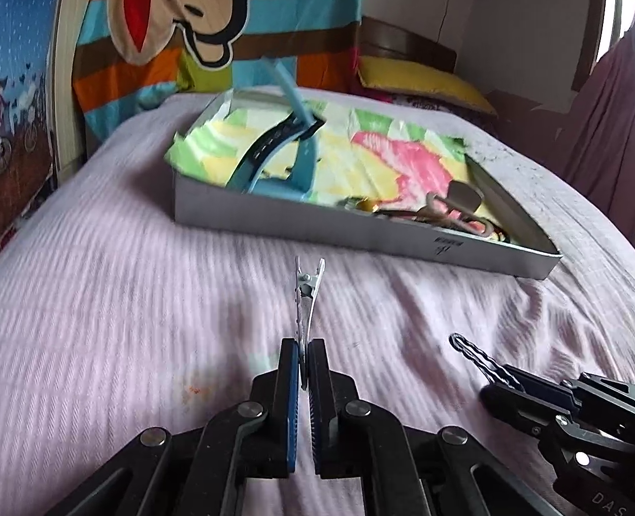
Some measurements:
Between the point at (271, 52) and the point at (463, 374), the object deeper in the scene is the point at (271, 52).
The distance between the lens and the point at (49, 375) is 3.0 inches.
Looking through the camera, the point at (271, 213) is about 7.0 inches away.
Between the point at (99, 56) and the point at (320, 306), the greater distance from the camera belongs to the point at (99, 56).
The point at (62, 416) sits 2.7 inches from the camera.
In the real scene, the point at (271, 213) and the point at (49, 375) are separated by 5.5 inches, point to point.
